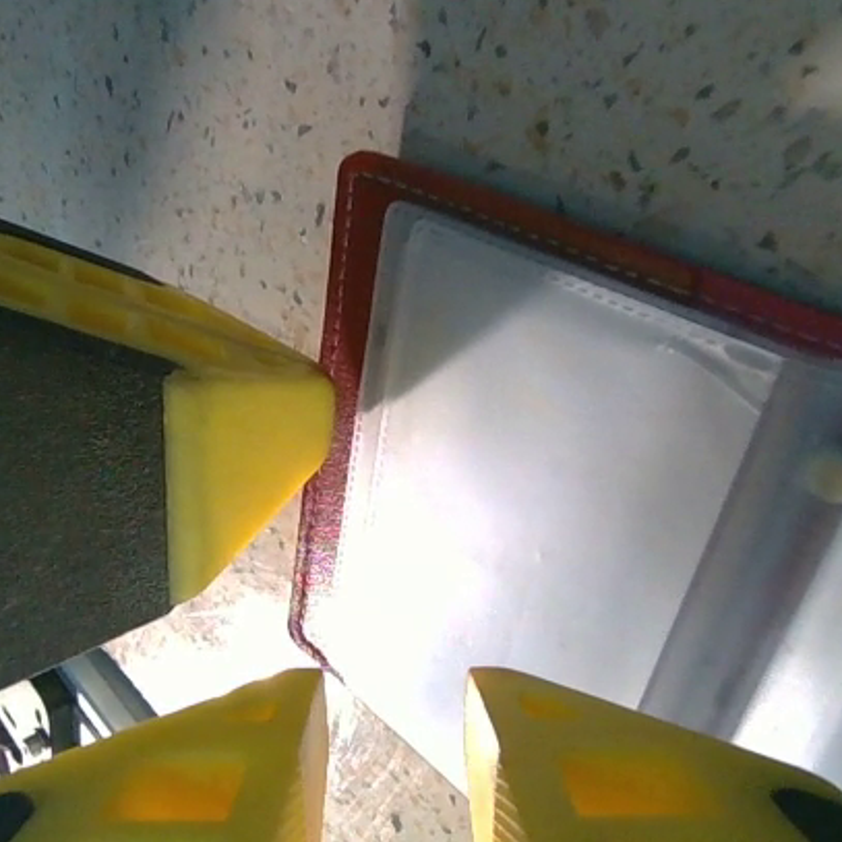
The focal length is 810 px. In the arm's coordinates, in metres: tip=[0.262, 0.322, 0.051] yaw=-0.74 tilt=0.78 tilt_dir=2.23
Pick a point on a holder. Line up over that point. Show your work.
Holder: at (588, 503)
Spot straight below the gripper: (573, 583)
Gap right in the image ≈ 0.001 m
Gap up in the image ≈ 0.013 m
Image right, in the arm's axes = (cos(yaw), sin(yaw)) = (cos(-0.74), sin(-0.74)) = (0.738, -0.674)
Image up, in the arm's axes = (-sin(yaw), cos(yaw)) = (0.674, 0.738)
Move = gap right × image right + gap up × image up = 0.001 × (0.738, -0.674) + 0.013 × (0.674, 0.738) = (0.010, 0.009) m
New position = tip + move = (0.262, 0.322) + (0.010, 0.009) = (0.272, 0.331) m
Length of the move = √(0.010² + 0.009²) = 0.013 m
Lined up before moving (within 0.02 m)? 0.013 < 0.02, so yes
